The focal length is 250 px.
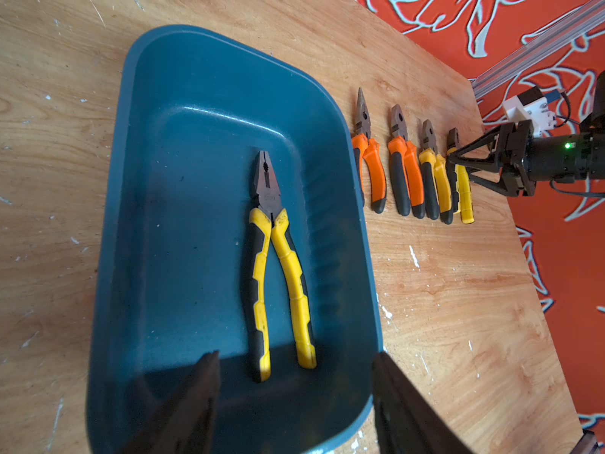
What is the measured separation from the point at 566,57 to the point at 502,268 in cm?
47.4

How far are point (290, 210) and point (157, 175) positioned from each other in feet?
0.37

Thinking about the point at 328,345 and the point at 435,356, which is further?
the point at 435,356

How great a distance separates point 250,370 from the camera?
18.6 centimetres

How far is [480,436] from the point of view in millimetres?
317

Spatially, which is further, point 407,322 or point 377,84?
point 377,84

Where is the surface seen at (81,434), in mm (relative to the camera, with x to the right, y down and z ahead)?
(-120, 104, 134)

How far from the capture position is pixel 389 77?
16.80 inches

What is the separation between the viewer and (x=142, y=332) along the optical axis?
0.515 feet

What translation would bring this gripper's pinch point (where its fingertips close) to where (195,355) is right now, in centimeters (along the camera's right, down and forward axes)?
(-6.9, 3.3, 7.4)

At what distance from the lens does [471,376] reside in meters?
0.34

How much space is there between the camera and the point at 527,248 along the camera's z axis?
2.039 feet

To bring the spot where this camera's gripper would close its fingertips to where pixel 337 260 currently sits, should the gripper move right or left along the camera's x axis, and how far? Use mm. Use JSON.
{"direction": "right", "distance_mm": 33}

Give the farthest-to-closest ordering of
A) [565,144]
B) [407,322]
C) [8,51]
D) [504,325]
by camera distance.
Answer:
[504,325] → [565,144] → [407,322] → [8,51]

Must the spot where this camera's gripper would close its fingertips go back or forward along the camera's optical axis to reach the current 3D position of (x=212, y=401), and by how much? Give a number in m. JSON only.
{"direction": "back", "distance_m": 0.020}

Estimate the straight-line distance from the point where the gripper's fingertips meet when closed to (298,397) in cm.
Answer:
11.4

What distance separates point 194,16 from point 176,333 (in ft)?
0.89

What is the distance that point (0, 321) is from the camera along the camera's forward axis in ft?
0.42

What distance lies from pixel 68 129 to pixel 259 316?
0.581 ft

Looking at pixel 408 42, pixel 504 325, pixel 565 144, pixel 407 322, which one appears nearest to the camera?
pixel 407 322

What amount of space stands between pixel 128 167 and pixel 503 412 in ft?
1.64

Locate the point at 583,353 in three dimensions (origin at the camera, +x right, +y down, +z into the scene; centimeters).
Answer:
(56.5, 23.8, 54.2)

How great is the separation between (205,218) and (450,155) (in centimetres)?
40.2

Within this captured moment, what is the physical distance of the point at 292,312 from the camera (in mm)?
215

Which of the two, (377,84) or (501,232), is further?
(501,232)

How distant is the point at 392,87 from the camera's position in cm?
42.3

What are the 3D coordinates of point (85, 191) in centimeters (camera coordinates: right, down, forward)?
(-14.3, -2.2, 16.0)
